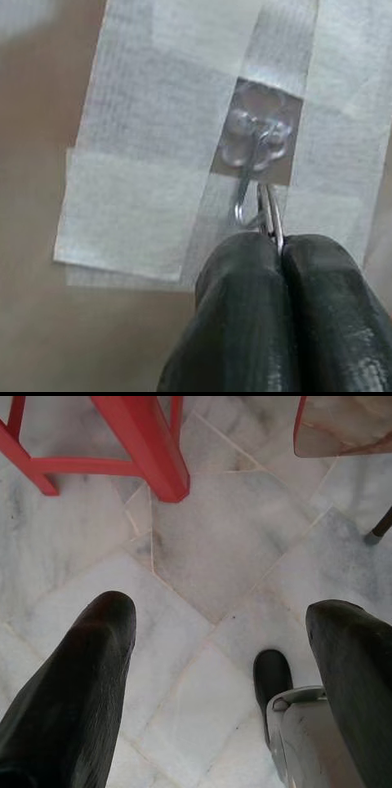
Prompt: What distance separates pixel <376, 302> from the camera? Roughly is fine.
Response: Around 7 centimeters.

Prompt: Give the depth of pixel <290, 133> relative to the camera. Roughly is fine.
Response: Around 13 centimeters.

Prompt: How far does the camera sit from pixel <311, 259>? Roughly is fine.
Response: Around 8 centimeters.

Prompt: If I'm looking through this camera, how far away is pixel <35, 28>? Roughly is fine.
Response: Around 10 centimeters.

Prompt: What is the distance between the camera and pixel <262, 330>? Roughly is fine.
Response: Around 6 centimeters.

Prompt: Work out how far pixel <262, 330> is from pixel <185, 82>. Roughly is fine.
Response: Around 7 centimeters.

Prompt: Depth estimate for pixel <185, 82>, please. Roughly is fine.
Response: Around 11 centimeters.

